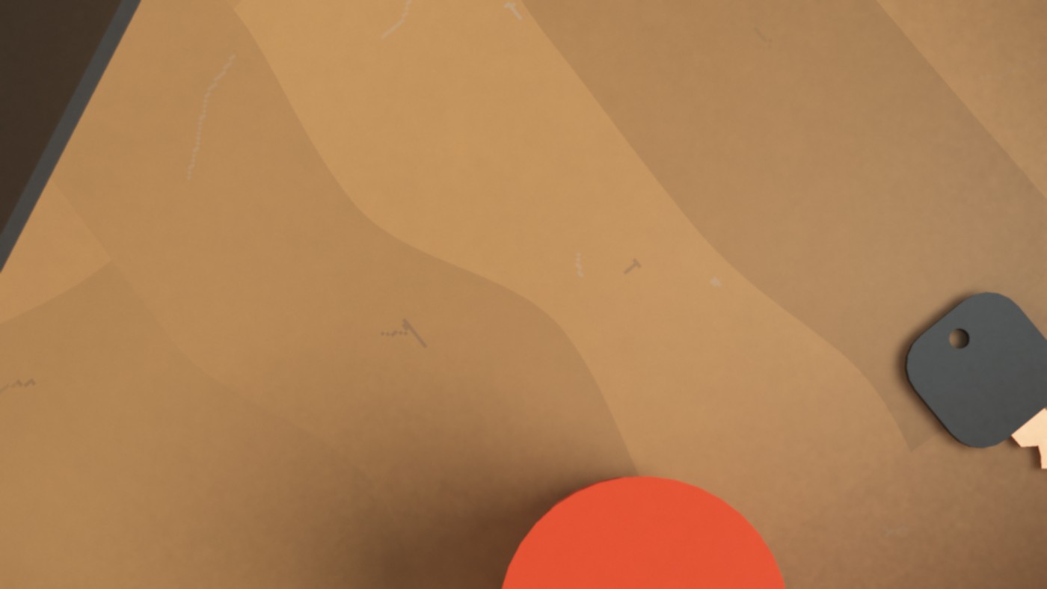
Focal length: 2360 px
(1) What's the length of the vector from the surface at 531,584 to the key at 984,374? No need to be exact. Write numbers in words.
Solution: Twelve centimetres.
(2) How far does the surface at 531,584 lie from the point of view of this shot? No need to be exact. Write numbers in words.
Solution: Thirty-nine centimetres.
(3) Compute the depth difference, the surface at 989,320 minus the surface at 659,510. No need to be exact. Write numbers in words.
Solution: Seven centimetres.
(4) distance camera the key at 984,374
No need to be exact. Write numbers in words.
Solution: Forty-six centimetres.
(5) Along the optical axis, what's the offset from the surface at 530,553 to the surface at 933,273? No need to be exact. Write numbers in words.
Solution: Eight centimetres.
